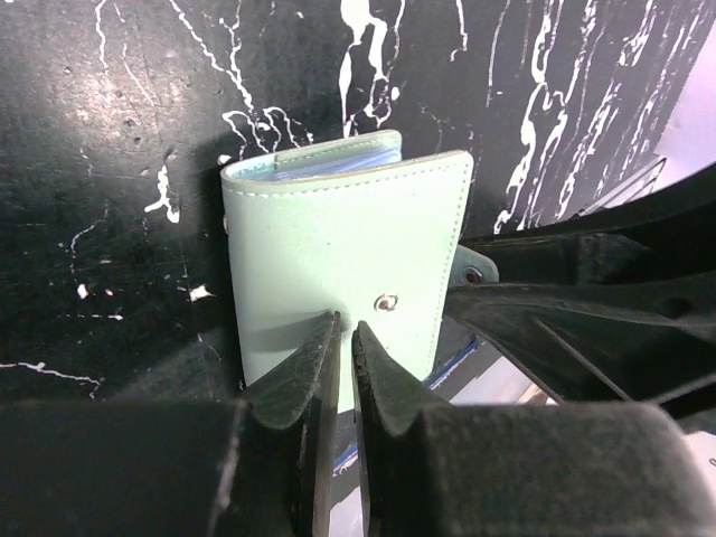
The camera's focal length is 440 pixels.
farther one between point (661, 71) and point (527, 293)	point (661, 71)
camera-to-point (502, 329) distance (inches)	7.0
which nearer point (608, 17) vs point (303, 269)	point (303, 269)
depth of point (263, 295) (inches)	5.2
